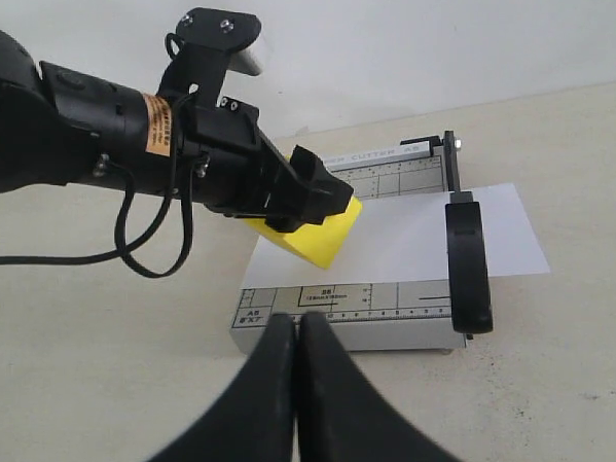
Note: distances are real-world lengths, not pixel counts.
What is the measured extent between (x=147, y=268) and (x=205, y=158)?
1.043ft

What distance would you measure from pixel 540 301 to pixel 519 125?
24.8 centimetres

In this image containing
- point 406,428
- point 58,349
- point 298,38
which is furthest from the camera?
point 298,38

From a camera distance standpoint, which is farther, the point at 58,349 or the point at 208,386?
the point at 58,349

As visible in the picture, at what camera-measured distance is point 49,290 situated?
23.54 inches

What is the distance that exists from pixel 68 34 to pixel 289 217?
505 millimetres

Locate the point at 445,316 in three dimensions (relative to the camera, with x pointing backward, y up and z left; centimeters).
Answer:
(-35.6, -5.9, -9.5)

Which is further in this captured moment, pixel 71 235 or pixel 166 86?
pixel 71 235

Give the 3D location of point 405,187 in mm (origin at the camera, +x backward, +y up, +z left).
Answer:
(-479, 41, -92)

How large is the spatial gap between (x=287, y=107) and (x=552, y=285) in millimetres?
405

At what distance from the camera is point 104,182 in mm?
266

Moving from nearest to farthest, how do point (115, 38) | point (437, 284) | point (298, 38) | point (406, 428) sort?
point (406, 428) < point (437, 284) < point (298, 38) < point (115, 38)

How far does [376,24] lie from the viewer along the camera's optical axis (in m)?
0.571

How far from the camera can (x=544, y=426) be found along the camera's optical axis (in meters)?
0.320

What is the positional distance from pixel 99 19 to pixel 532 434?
2.111 ft

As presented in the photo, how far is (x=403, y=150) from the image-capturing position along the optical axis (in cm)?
51.0

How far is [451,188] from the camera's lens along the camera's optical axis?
1.478 ft

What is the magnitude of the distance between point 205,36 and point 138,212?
16.46 inches

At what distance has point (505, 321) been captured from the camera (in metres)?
0.382

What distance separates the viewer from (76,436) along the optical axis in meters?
0.424

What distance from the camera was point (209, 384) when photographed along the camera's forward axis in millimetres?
422

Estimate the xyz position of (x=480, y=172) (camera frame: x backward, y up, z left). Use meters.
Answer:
(-0.517, 0.060, -0.175)

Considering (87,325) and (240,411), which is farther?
(87,325)
